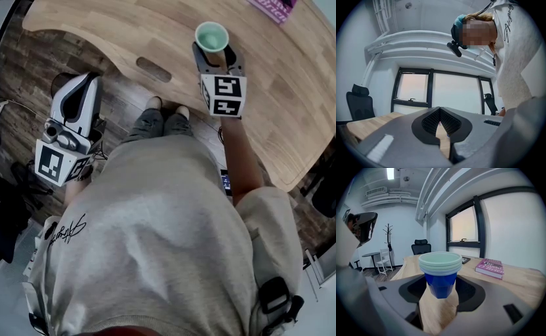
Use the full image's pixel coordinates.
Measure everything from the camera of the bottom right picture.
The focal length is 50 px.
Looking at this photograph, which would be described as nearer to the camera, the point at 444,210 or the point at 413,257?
the point at 413,257

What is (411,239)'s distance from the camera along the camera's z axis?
185.6cm

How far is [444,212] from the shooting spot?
119.9cm

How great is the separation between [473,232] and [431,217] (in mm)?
1480

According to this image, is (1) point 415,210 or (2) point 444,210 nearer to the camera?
(2) point 444,210

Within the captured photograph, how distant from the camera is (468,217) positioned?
80.6cm

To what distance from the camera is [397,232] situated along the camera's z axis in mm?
1537

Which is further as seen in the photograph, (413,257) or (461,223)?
(461,223)

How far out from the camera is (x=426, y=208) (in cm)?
117.6

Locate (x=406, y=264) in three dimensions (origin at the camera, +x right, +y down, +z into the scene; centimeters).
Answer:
(-30.2, 12.3, 37.5)

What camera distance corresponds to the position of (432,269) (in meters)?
0.058

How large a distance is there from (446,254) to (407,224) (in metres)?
2.358

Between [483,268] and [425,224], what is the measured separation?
189.4 centimetres

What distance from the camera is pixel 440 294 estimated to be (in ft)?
0.245

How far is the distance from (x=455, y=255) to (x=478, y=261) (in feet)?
1.474

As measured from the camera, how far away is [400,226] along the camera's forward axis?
1553 mm

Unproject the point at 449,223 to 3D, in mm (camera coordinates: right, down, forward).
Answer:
(255, -769, 1287)
